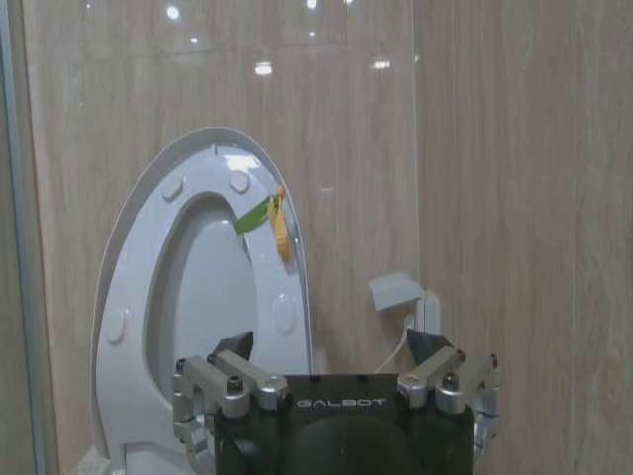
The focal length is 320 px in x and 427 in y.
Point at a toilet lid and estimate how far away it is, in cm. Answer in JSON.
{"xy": [212, 279], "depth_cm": 62.5}
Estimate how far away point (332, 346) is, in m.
0.885
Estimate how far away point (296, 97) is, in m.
0.889
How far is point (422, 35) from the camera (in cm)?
86.9
